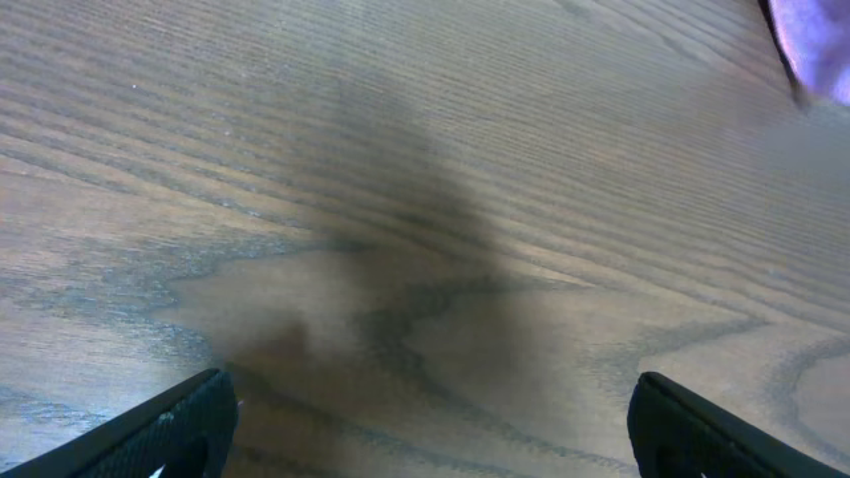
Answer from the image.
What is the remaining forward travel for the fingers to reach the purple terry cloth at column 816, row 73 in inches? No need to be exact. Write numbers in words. Eleven inches
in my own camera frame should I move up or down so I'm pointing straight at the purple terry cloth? Up
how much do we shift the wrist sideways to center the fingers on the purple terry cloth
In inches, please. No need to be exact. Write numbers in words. Twelve inches to the right
